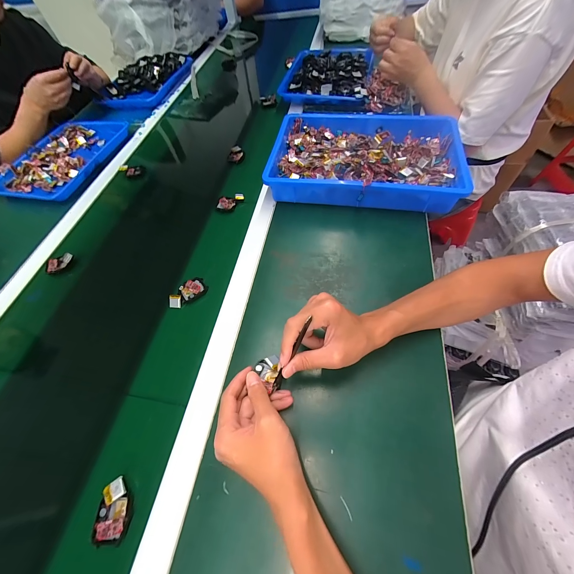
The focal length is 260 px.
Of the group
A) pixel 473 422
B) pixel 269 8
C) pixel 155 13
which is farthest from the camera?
pixel 269 8

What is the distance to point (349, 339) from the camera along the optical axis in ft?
0.970

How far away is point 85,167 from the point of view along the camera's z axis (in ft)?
2.138

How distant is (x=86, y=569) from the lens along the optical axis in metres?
0.276

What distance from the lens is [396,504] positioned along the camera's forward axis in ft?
0.918

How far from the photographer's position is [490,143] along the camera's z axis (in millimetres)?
672

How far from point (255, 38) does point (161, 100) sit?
0.570 metres

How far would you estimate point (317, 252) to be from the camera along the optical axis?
0.464 meters

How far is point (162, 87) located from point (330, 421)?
1.072 metres

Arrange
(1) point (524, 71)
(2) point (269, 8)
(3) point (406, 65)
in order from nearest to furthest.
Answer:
1. (1) point (524, 71)
2. (3) point (406, 65)
3. (2) point (269, 8)

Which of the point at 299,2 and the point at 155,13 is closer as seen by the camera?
the point at 155,13

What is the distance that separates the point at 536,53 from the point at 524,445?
2.289ft

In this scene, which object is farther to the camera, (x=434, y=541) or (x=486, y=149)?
(x=486, y=149)

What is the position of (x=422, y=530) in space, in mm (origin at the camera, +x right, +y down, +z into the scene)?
(141, 254, 267)

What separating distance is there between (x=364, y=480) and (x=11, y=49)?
1.421 metres

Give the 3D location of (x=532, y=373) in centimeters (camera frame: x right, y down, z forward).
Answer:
(28.9, 10.2, 30.2)

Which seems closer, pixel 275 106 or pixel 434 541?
pixel 434 541

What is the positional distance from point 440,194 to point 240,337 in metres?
0.418

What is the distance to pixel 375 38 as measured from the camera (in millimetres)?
668

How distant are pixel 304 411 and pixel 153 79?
1.115 metres

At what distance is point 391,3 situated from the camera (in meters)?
0.876

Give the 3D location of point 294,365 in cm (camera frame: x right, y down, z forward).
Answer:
(0.9, 9.2, 29.9)

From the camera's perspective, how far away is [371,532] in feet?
0.883
